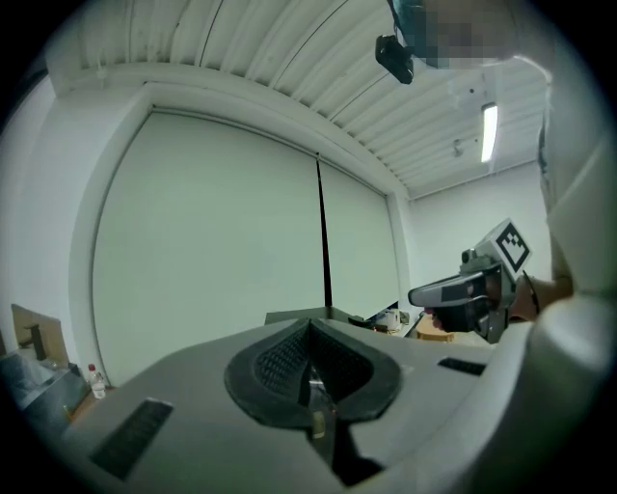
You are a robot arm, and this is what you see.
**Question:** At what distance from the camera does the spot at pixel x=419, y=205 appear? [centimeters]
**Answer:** Roughly 297.8 centimeters from the viewpoint.

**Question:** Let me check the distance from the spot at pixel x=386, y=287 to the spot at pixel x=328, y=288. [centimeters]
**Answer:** 126.2 centimeters

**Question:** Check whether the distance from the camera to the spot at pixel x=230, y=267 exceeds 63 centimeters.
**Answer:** yes

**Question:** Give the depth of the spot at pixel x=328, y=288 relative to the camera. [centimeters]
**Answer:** Depth: 135.0 centimeters.

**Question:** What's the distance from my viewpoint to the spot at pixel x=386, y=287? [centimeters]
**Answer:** Roughly 205.1 centimeters.

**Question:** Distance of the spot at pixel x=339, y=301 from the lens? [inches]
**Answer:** It's 54.7 inches away.

